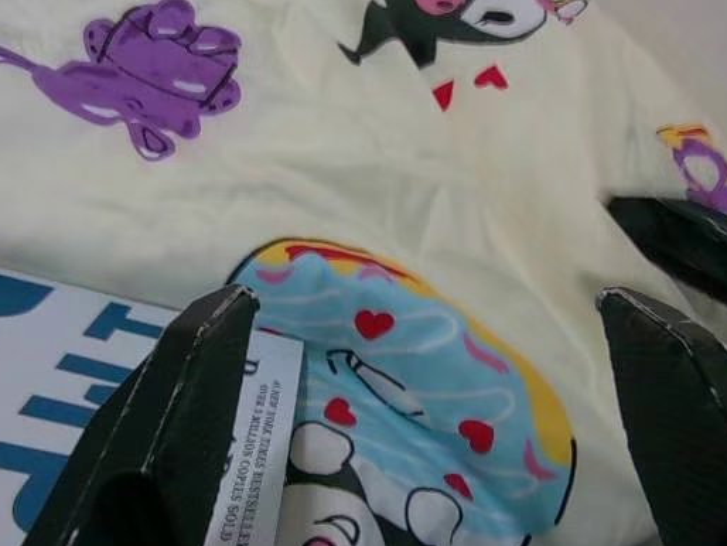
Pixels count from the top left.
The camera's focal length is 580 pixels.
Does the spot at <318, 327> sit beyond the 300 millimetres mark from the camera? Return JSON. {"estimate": false}
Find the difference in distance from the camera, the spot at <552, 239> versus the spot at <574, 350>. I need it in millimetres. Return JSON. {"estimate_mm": 41}
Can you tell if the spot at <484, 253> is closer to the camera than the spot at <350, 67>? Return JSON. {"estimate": true}
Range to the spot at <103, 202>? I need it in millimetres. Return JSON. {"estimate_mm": 227}
